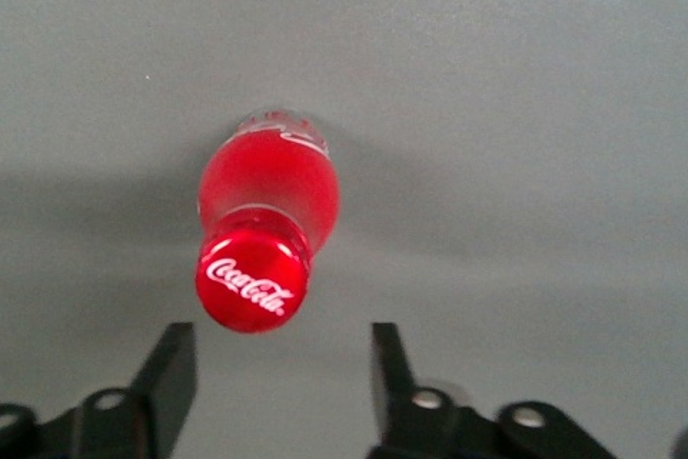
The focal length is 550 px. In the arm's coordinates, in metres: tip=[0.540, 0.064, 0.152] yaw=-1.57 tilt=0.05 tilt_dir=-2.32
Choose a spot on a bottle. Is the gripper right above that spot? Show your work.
Bottle: at (248, 245)
Spot straight below the gripper: (283, 208)
Gap right in the image ≈ -0.004 m
Gap up in the image ≈ 0.039 m (measured in the arm's xy plane; from this camera angle, the point appears below the landing spot)
Image right, in the arm's axes = (cos(yaw), sin(yaw)) = (cos(-1.57), sin(-1.57)) = (0.001, -1.000)
Image up, in the arm's axes = (-sin(yaw), cos(yaw)) = (1.000, 0.001)
Move = gap right × image right + gap up × image up = -0.004 × (0.001, -1.000) + 0.039 × (1.000, 0.001) = (0.039, 0.004) m
Target = tip + move = (0.540, 0.064) + (0.039, 0.004) = (0.579, 0.068) m
Length of the move = √(0.039² + 0.004²) = 0.039 m
Lined up (within 0.02 m)? 0.039 ≥ 0.02, so no
